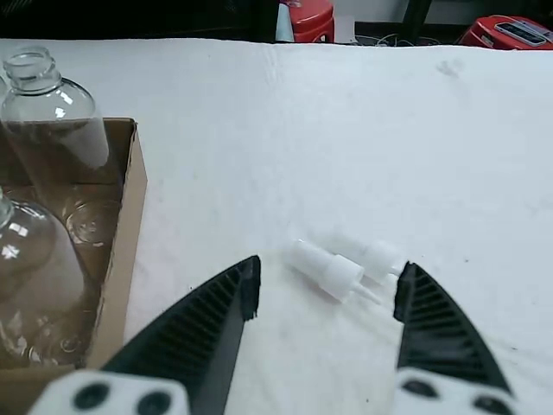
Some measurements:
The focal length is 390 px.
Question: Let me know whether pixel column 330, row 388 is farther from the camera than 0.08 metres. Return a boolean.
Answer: True

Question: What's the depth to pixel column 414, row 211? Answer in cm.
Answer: I'd estimate 27.0 centimetres.

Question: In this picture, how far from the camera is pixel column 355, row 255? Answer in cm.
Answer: Somewhere near 23.5 centimetres.

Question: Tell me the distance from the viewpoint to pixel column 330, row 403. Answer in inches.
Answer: Roughly 7.4 inches.

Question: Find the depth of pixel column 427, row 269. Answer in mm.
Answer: Close to 240 millimetres.

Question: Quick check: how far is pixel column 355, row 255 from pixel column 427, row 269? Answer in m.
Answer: My estimate is 0.046 metres.

